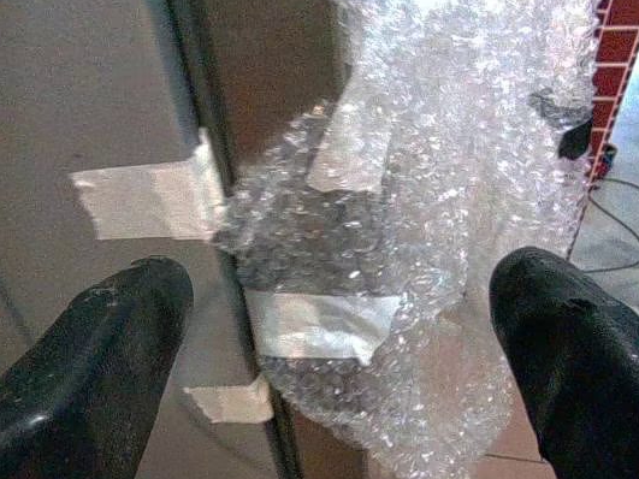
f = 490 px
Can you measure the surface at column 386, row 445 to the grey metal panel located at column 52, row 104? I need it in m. 0.237 m
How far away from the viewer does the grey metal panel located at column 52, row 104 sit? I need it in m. 0.199 m
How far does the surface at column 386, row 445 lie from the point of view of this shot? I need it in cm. 27.3 cm
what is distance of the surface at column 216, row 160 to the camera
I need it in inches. 8.0 in
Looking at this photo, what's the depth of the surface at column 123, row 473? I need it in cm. 7.0 cm
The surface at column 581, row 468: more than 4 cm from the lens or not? Yes
